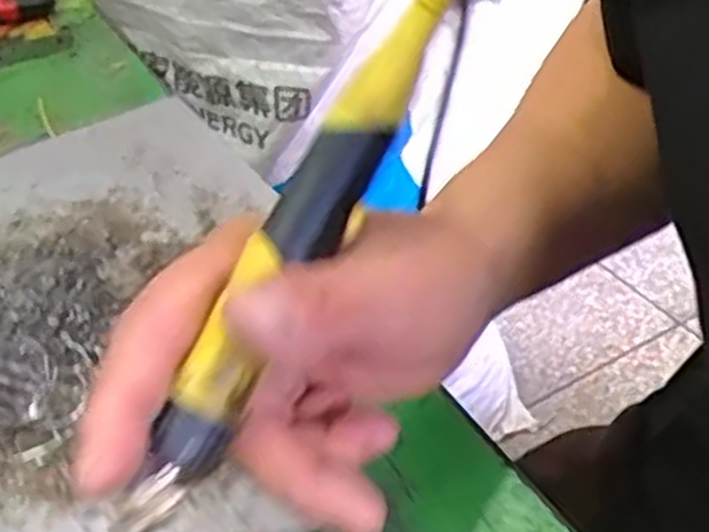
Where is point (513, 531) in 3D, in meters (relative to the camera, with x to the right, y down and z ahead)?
(0.050, 0.084, 0.267)

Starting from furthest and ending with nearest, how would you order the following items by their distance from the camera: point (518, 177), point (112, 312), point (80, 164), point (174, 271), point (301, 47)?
point (301, 47)
point (80, 164)
point (112, 312)
point (518, 177)
point (174, 271)

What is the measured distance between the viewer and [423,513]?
27.7 centimetres

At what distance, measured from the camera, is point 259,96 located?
62.8cm

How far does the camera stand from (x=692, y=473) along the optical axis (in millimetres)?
277

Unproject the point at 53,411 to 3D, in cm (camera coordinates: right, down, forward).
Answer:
(-10.7, 5.2, 30.6)

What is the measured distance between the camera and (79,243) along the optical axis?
387mm

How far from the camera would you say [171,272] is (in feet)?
0.689

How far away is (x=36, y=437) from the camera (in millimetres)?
303

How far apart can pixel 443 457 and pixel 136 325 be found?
132 mm

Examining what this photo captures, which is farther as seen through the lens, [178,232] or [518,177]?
[178,232]

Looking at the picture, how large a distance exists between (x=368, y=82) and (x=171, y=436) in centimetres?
9.6

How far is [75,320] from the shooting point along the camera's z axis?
348mm

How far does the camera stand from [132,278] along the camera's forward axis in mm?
368

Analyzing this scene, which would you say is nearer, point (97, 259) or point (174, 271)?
point (174, 271)

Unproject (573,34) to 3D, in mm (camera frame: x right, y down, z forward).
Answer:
(88, -93, 351)

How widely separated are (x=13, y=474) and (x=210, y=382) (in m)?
0.132

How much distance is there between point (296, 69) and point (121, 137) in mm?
187

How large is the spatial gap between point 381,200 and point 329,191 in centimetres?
59.5

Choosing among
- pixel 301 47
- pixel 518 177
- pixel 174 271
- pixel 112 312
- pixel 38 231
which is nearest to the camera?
pixel 174 271

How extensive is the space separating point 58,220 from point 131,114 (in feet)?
0.282

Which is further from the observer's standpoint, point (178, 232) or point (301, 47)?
point (301, 47)

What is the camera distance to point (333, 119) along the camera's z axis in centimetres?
21.0
